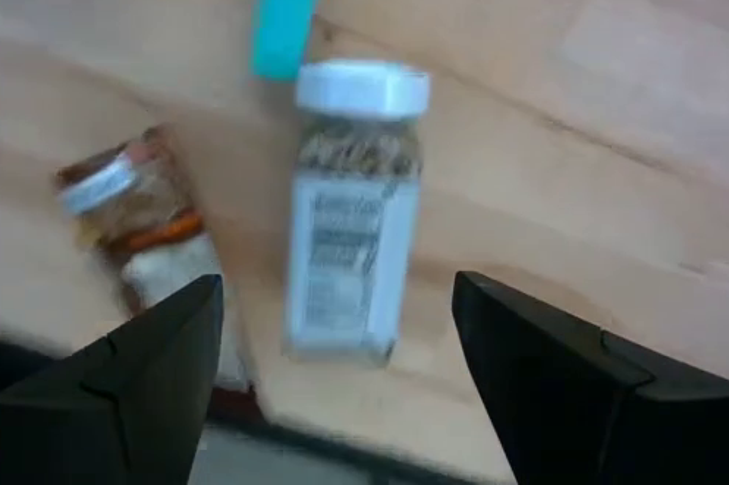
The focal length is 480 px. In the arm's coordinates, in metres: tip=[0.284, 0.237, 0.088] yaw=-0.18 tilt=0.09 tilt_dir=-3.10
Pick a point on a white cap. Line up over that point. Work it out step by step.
White cap: pixel (363, 91)
Spot straight below the gripper: (351, 215)
Error right in the image ≈ 0.002 m
Error up in the image ≈ 0.040 m
Image right, in the arm's axes = (cos(yaw), sin(yaw)) = (cos(-0.18), sin(-0.18)) = (0.984, -0.179)
Image up, in the arm's axes = (-sin(yaw), cos(yaw)) = (0.179, 0.984)
Move = error right * image right + error up * image up = 0.002 * (0.984, -0.179) + 0.040 * (0.179, 0.984) = (0.009, 0.039) m
Target = tip + move = (0.284, 0.237) + (0.009, 0.039) = (0.293, 0.276) m
Length of the move = sqrt(0.009^2 + 0.039^2) = 0.040 m
Already lined up (within 0.02 m)? 0.040 >= 0.02, so no
